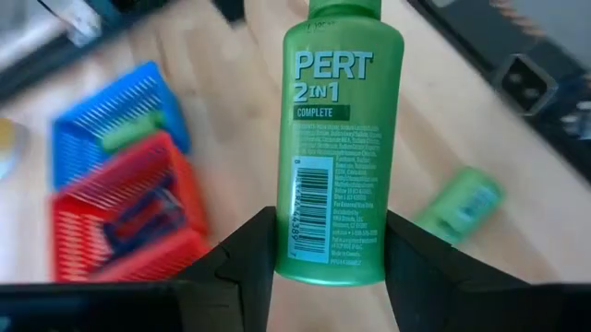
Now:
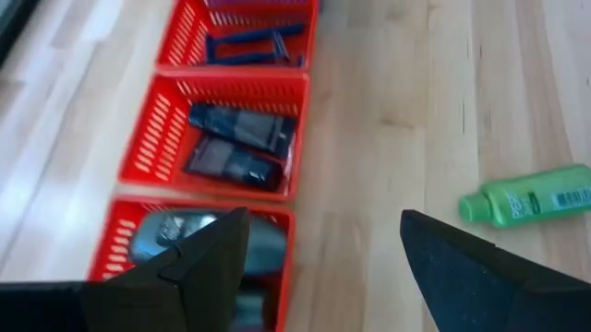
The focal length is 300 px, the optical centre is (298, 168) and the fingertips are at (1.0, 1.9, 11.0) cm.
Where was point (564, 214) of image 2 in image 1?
[479, 221]
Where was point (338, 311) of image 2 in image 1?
out of view
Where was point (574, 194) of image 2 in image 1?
[475, 200]
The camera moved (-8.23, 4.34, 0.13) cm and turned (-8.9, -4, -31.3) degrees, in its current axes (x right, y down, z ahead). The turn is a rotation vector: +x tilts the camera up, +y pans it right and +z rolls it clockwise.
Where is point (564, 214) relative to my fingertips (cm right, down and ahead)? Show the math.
Same point in image 1: (479, 221)
Lens distortion: small
Corrected for the turn = (479, 221) rotated by (8.9, 4, 31.3) degrees = (457, 269)
Parallax in x = 457 - 564 = -107 px
Pixels from centre = 457 - 298 = 159 px
Depth = (focal length * move right - pixels from centre * move ahead) / parallax = (300 * (-8.23) - 159 * 0.13) / (-107) = (-2469 - 20.67) / (-107) = -2489.67 / (-107) = 23.3 cm
Right of the camera: about 21.0 cm
Down from the camera: about 3.6 cm
From the fingertips = (right, down, depth) - fingertips = (21.0, 3.6, 23.3) - (1.0, 1.9, 11.0) = (20.0, 1.7, 12.3) cm
Would closing now pinch that exact spot? no
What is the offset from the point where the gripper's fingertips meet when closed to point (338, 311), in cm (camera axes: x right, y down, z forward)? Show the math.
Same point in image 1: out of view, so can't triangulate
Estimated depth: about 24.6 cm
Right of the camera = (x - centre x) * depth / focal length = (338 - 298) * 24.6 / 300 = 3.3 cm
Down from the camera = (y - centre y) * depth / focal length = (311 - 168) * 24.6 / 300 = 11.7 cm
From the fingertips = (right, down, depth) - fingertips = (3.3, 11.7, 24.6) - (1.0, 1.9, 11.0) = (2.3, 9.8, 13.6) cm
Would closing now pinch that exact spot? no
